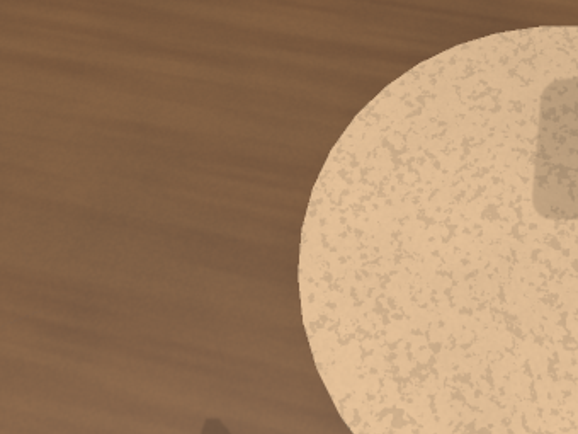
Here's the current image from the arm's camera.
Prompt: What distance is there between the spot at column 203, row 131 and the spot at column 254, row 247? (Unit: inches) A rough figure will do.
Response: 1 inch

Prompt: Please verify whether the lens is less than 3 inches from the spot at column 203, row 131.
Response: no

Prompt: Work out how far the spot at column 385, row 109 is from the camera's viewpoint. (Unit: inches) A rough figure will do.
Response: 6 inches

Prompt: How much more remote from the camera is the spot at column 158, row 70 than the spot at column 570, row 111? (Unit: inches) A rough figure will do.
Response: 1 inch

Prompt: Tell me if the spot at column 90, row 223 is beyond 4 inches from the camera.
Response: yes

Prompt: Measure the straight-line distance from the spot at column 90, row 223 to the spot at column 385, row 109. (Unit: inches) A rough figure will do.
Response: 2 inches

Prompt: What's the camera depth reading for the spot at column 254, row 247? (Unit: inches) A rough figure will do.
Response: 6 inches

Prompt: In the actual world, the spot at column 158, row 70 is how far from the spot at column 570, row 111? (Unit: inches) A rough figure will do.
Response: 3 inches

